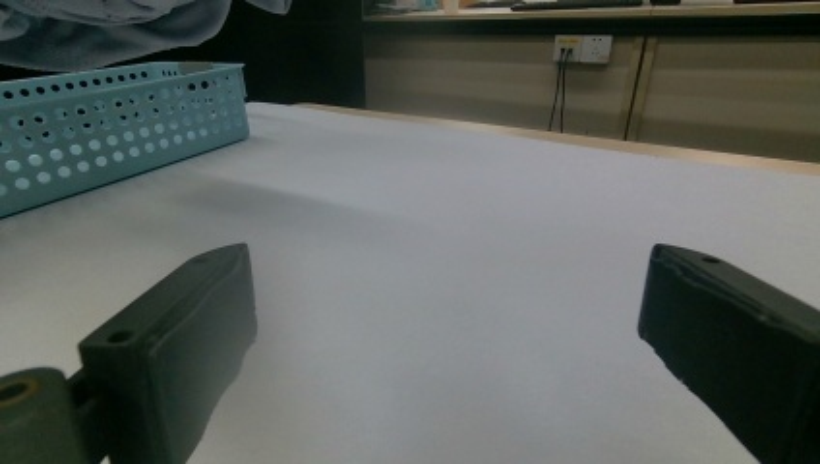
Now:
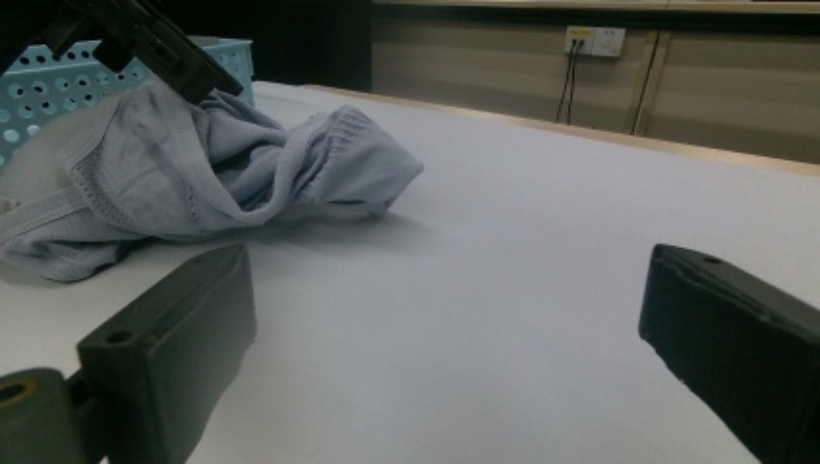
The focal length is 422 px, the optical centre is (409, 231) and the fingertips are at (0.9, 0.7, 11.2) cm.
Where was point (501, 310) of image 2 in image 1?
[494, 310]
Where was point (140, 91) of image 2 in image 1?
[136, 117]
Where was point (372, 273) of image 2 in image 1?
[369, 275]
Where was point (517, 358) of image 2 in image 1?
[508, 357]
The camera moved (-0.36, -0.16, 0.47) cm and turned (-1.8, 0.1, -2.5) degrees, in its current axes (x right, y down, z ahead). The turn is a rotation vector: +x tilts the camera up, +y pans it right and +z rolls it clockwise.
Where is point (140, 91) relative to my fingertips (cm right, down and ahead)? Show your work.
Same point in image 1: (136, 117)
Lens distortion: small
Without the rotation = (136, 117) rotated by (1.8, -0.1, 2.5) degrees = (138, 91)
Parallax in x = 138 − 140 = -2 px, too small to triangulate
Depth by eye ≈ 23.6 cm
Right of the camera ≈ -15.2 cm
Down from the camera ≈ -7.9 cm
From the fingertips = (right, down, depth) − fingertips = (-15.2, -7.9, 23.6) − (0.9, 0.7, 11.2) = (-16.1, -8.6, 12.4) cm
Between the fingers? no
